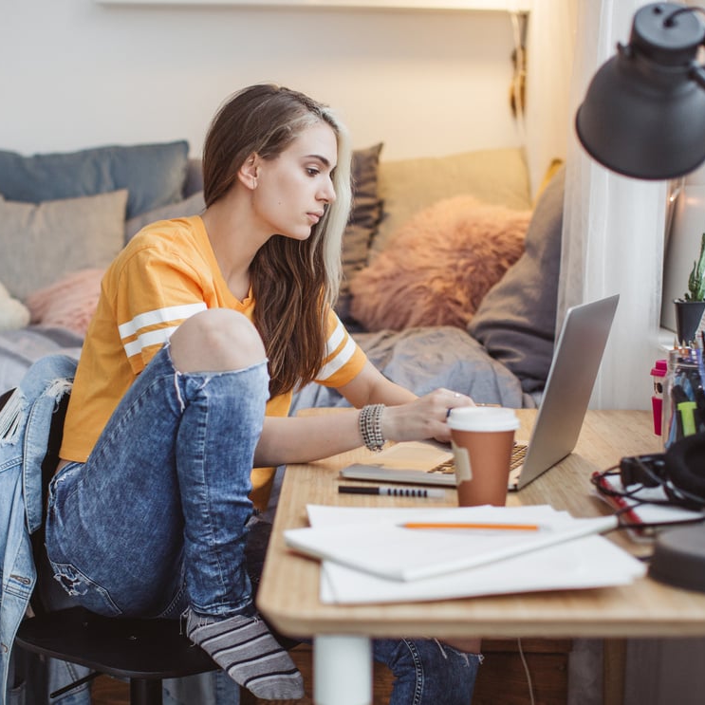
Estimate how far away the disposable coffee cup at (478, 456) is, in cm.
92.3
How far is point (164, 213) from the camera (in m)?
2.686
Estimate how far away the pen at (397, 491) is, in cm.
101.1
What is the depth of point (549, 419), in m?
1.090
